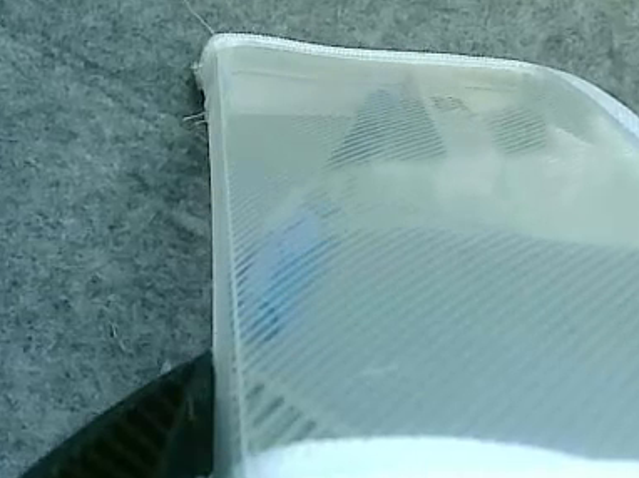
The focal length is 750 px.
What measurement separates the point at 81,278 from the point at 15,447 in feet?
0.214

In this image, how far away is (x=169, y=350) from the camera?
0.871ft

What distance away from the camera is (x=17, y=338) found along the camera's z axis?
25.9 cm

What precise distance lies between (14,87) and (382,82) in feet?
0.421

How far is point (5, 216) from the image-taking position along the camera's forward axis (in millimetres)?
258

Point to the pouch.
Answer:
(454, 283)

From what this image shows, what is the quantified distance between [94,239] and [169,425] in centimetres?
16.2

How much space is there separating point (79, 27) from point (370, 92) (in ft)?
0.341

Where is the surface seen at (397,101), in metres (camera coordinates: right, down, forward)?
(0.026, -0.047, 0.262)

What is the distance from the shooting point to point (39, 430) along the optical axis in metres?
0.260

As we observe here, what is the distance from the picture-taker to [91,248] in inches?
10.31

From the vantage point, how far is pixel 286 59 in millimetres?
265

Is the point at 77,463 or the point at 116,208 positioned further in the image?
the point at 116,208

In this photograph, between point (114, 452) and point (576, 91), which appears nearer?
point (114, 452)

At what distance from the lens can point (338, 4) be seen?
0.273 m

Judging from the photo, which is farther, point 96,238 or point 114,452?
point 96,238

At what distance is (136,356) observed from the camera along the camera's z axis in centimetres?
26.4

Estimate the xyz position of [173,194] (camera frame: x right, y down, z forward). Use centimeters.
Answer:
(-5.2, -1.6, 26.5)
